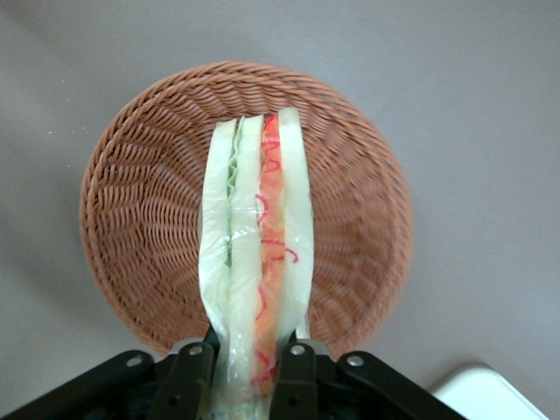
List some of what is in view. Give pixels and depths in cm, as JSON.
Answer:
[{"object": "sandwich", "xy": [256, 262], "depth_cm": 13.1}]

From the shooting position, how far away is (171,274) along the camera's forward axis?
0.355m

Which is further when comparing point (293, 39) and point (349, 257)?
point (349, 257)

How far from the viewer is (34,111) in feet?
1.101

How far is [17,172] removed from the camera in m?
0.353

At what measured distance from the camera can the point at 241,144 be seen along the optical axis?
0.158m

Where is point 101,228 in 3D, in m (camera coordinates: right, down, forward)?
(-0.167, 0.013, 0.311)

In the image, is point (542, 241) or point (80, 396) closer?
point (80, 396)

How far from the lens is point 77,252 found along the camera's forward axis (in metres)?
0.371

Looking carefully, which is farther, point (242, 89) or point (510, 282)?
point (510, 282)

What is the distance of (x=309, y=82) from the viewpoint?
0.258 m

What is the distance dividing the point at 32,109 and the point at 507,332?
1.774ft

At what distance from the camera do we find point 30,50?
0.321 metres

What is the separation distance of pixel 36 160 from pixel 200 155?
0.179 metres

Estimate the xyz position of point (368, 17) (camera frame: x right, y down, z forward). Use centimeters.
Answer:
(7.6, -17.3, 29.6)

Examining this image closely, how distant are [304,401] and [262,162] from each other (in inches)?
3.87

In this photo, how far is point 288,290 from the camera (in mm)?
129

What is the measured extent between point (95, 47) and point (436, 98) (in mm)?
320
